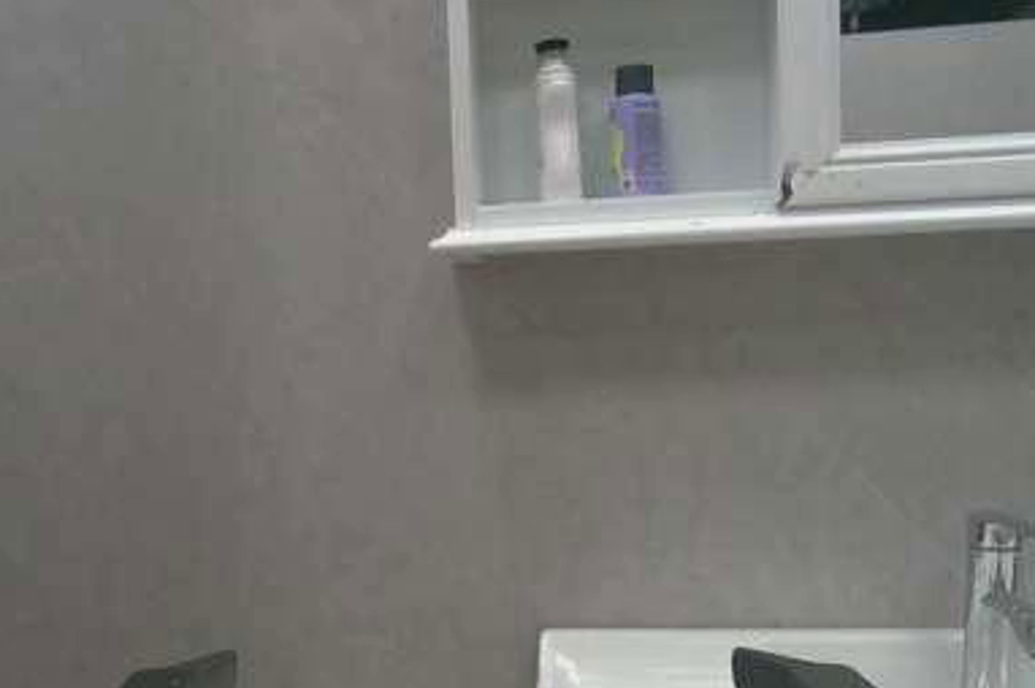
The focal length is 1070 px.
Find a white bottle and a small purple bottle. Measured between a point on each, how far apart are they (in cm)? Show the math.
White bottle: at (556, 85), depth ≈ 90.1 cm
Small purple bottle: at (635, 112), depth ≈ 89.8 cm
Gap across the image ≈ 7.0 cm
Depth gap = 90.1 − 89.8 = 0.3 cm
Straight-line distance = √(gap across the image² + depth gap²) = √(7.0² + 0.3²) = 7.0 cm
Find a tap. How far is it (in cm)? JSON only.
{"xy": [998, 602], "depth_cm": 86.4}
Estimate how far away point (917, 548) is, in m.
0.956
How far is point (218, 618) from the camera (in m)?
1.069
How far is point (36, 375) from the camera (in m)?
1.068
